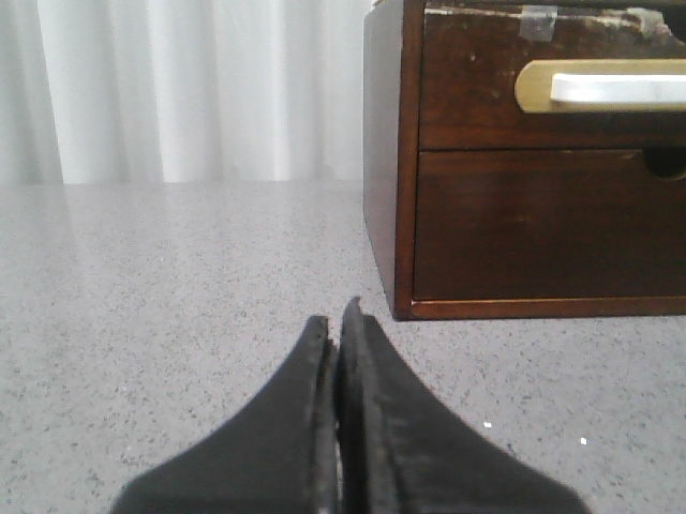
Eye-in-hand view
Straight-line distance, point [236, 70] to point [613, 161] (cm)? Answer in JSON.

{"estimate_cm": 51.5}

Say the depth of point [236, 70]. Measure in cm. Answer in JSON.

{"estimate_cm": 70.2}

Tell me if point [130, 374] is beyond 20 centimeters from the camera. Answer in JSON.

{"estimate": true}

Checking: how far is point [4, 184] from my camera right now (cm)? Answer in JSON.

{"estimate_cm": 73.5}

Can you tell how far point [613, 161] is from the camera (cm)? Answer in JSON.

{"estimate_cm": 32.8}

